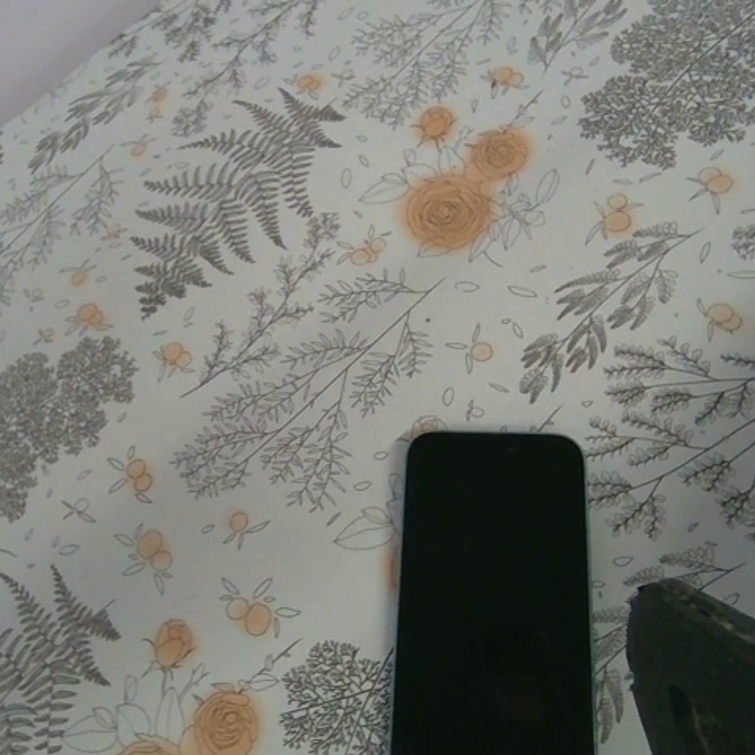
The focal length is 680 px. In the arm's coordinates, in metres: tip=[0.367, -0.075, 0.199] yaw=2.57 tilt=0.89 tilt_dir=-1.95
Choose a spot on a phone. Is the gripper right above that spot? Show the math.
Phone: at (494, 664)
Going straight down, the gripper lands at: (419, 661)
Gap right in the image ≈ 0.028 m
Gap up in the image ≈ -0.002 m
Image right, in the arm's axes = (cos(yaw), sin(yaw)) = (cos(2.57), sin(2.57)) = (-0.841, 0.541)
Image up, in the arm's axes = (-sin(yaw), cos(yaw)) = (-0.541, -0.841)
Move = gap right * image right + gap up * image up = 0.028 * (-0.841, 0.541) + (-0.002) * (-0.541, -0.841) = (-0.022, 0.017) m
Target = tip + move = (0.367, -0.075) + (-0.022, 0.017) = (0.345, -0.058) m
Length of the move = sqrt((-0.022)^2 + 0.017^2) = 0.028 m
Lined up (within 0.02 m)? 0.028 >= 0.02, so no
